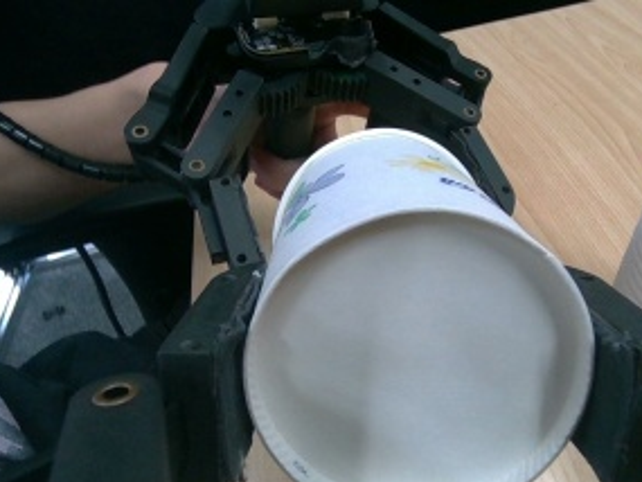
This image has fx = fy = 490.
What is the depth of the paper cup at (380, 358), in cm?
7.4
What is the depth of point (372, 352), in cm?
7.4
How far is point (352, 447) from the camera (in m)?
0.079
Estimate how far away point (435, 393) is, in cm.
7.6
